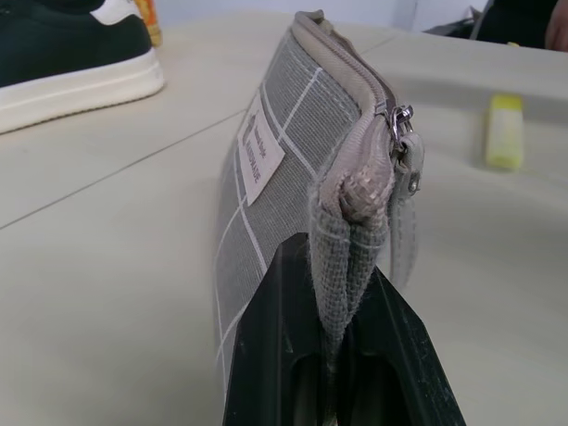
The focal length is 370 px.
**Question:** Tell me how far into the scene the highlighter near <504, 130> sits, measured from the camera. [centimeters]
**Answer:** 30.2 cm, roughly.

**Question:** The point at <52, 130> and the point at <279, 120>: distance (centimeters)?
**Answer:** That's roughly 27.5 cm.

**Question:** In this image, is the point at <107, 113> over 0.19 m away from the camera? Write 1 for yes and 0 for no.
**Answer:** 1

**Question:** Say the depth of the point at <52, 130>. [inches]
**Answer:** That's 12.7 in.

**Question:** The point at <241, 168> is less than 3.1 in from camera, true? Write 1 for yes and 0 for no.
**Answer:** 0

